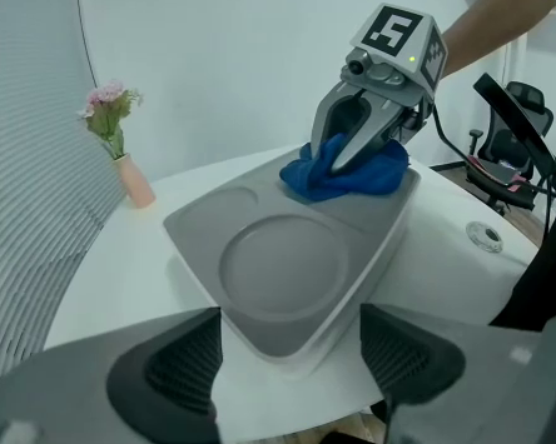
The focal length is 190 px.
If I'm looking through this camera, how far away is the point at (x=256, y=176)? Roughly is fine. 0.23 m
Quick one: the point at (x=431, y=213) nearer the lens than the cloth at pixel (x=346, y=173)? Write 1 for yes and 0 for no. 0
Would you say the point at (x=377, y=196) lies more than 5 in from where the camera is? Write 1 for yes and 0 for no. 1
